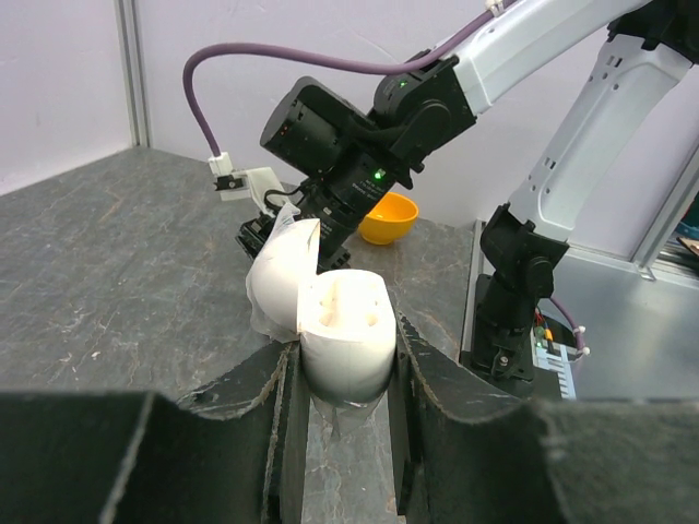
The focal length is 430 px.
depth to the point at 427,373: 90 mm
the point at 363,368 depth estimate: 100 mm
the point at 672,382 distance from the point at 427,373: 567 mm
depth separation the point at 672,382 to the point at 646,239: 228 mm
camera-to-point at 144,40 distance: 821 mm
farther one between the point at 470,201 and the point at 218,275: The point at 470,201
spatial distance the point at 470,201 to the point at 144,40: 699 mm
